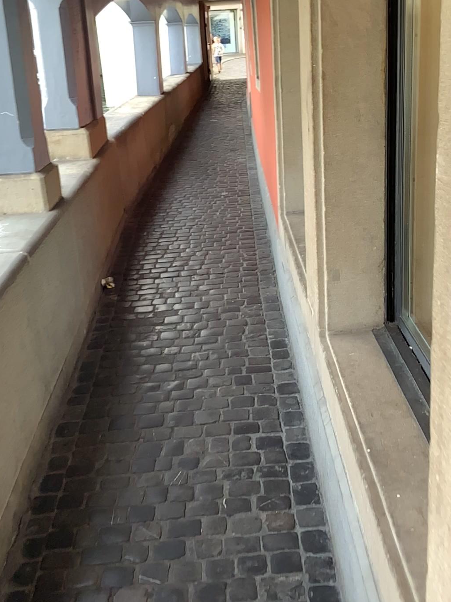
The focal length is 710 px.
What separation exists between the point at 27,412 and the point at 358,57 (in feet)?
5.30

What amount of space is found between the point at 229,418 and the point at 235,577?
0.83m

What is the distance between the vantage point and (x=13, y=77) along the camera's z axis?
121 inches

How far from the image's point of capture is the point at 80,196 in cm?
407

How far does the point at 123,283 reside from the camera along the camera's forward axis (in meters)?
4.35

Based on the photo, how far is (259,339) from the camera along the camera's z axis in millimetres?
3458

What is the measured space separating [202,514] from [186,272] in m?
2.25

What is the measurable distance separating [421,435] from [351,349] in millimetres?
497

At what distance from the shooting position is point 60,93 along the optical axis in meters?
4.53

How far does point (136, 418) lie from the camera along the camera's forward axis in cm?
286

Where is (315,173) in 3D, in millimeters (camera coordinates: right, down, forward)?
(269, -381, 2085)

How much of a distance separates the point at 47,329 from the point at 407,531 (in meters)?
1.84

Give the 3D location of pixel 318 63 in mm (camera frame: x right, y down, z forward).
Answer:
(265, -673, 1958)

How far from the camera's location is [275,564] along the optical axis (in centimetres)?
206

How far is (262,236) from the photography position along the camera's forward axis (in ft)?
16.2

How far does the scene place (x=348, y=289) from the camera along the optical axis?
7.20 ft

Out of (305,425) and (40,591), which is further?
(305,425)

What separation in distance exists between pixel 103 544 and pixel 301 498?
0.63 meters

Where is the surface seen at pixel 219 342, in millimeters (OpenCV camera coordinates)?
(-30, 199, 3447)
